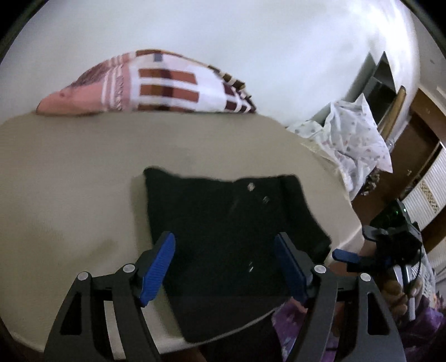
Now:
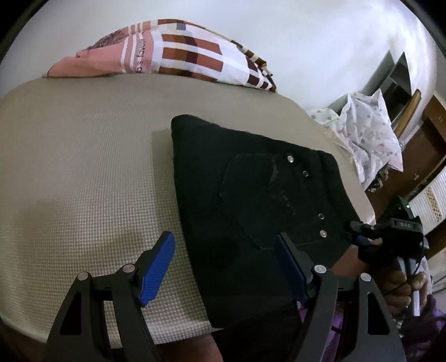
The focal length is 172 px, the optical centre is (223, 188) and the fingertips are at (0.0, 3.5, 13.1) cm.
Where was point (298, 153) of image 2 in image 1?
[259, 181]
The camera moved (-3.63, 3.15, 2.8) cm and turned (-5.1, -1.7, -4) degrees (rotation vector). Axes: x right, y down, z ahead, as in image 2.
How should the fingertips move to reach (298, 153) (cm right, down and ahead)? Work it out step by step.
In image 1: (259, 181)
Lens distortion: too large to triangulate
Depth: about 23.3 cm
Right of the camera: about 11.2 cm
Down from the camera: about -5.3 cm
Offset = (right, down, depth) - fingertips = (11.2, -5.3, 23.3) - (0.0, 3.5, 13.1) = (11.2, -8.8, 10.2) cm
Between the fingers? no
